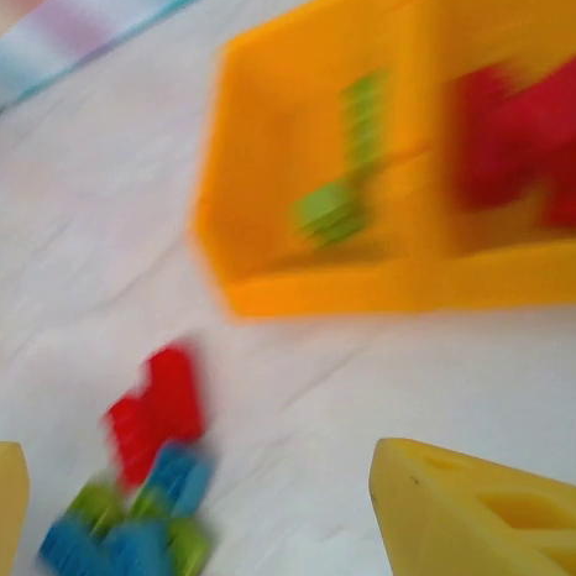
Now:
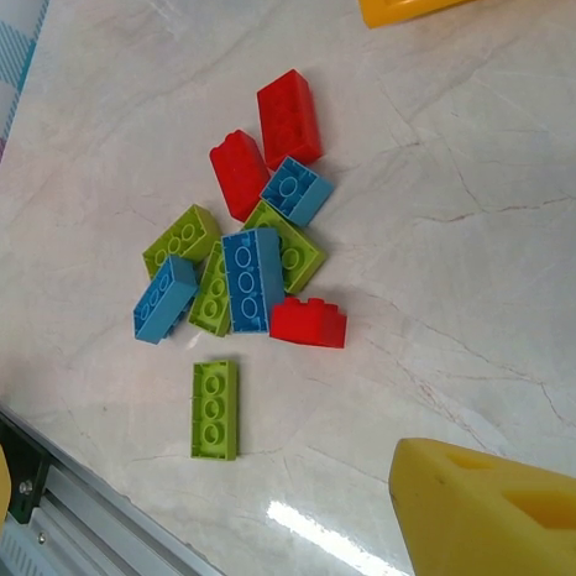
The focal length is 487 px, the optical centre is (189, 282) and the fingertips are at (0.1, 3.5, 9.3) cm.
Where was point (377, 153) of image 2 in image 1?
[253, 442]
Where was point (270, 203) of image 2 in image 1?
[156, 484]
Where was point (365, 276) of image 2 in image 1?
out of view
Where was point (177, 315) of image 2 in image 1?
out of view
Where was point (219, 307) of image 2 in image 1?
out of view
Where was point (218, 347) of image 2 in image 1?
out of view
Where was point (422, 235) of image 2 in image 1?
[299, 546]
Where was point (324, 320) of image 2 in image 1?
out of view
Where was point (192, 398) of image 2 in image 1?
out of view
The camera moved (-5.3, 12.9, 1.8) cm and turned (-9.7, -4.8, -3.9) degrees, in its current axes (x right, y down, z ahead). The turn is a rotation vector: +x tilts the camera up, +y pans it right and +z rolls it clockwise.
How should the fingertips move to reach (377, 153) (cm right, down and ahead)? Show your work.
In image 1: (253, 442)
Lens distortion: small
Corrected for the turn = (253, 442) rotated by (9.7, 4.8, 3.9) degrees = (284, 361)
Parallax in y = 361 − 153 = 208 px
Pixels from centre = 361 − 282 = 79 px
Depth = (focal length × move down − pixels from centre × move ahead) ÷ parallax = (487 × 12.9 − 79 × 1.8) ÷ 208 = (6282.3 − 142.2) ÷ 208 = 6140.1 ÷ 208 = 29.5 cm
Right of the camera = (x − centre x) × depth ÷ focal length = (377 − 189) × 29.5 ÷ 487 = 11.4 cm
Down from the camera = (y − centre y) × depth ÷ focal length = (153 − 282) × 29.5 ÷ 487 = -7.8 cm
Offset = (right, down, depth) − fingertips = (11.4, -7.8, 29.5) − (0.1, 3.5, 9.3) = (11.3, -11.3, 20.2) cm
Between the fingers? no
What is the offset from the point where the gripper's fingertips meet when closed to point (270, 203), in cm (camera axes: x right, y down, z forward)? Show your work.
In image 1: (156, 484)
Lens distortion: small
Corrected for the turn = (156, 484) rotated by (9.7, 4.8, 3.9) degrees = (187, 391)
Parallax in y = 391 − 203 = 188 px
Pixels from centre = 391 − 282 = 109 px
Depth = (focal length × move down − pixels from centre × move ahead) ÷ parallax = (487 × 12.9 − 109 × 1.8) ÷ 188 = (6282.3 − 196.2) ÷ 188 = 6086.1 ÷ 188 = 32.4 cm
Right of the camera = (x − centre x) × depth ÷ focal length = (270 − 189) × 32.4 ÷ 487 = 5.4 cm
Down from the camera = (y − centre y) × depth ÷ focal length = (203 − 282) × 32.4 ÷ 487 = -5.3 cm
Offset = (right, down, depth) − fingertips = (5.4, -5.3, 32.4) − (0.1, 3.5, 9.3) = (5.3, -8.8, 23.1) cm
Between the fingers? no
